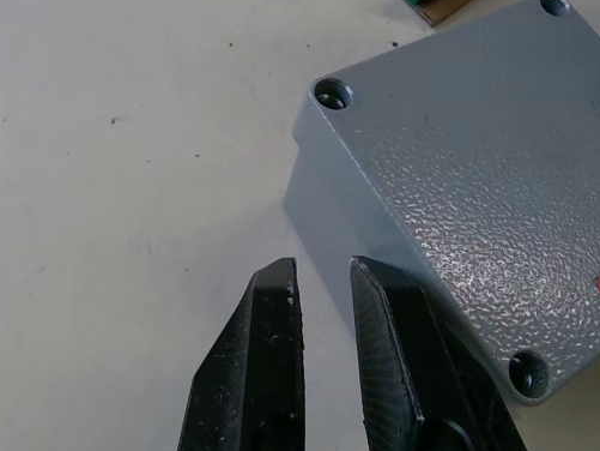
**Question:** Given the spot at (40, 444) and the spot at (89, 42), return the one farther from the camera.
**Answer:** spot at (89, 42)

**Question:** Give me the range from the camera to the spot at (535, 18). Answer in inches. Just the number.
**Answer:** 4.5

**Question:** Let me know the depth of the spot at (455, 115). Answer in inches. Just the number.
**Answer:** 3.9

